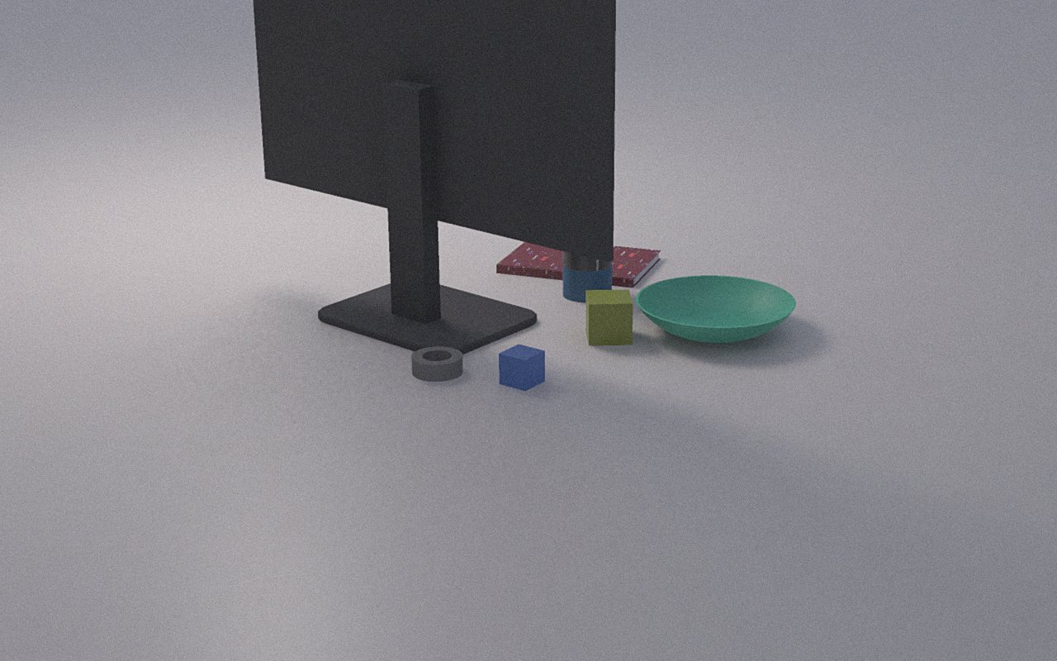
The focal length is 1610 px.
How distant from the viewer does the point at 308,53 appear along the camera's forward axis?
1.88 m

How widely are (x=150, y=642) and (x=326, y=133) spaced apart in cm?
82.9

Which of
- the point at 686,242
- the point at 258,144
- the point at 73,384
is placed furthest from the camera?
the point at 258,144

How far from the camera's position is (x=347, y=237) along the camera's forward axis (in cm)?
218.6

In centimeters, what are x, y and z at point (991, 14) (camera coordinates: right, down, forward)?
(111.4, -76.0, 386.6)

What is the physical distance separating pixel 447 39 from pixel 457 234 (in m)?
0.50

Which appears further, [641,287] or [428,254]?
[641,287]

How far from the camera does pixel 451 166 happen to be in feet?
5.82

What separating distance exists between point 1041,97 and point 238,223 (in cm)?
157.3

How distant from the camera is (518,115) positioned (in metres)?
1.69

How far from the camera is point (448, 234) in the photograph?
2.20 metres

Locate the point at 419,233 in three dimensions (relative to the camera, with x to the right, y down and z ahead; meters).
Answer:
(-0.122, -0.109, 1.798)

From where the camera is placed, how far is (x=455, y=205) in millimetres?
1787

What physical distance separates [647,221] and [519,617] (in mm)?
1090

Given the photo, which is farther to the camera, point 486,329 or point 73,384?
point 486,329

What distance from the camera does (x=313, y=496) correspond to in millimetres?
1440

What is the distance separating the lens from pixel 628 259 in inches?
80.49
